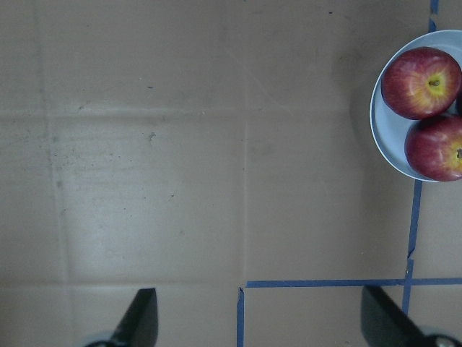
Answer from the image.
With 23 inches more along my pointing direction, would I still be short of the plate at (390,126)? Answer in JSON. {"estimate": false}
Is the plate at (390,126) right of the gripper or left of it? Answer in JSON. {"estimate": "right"}
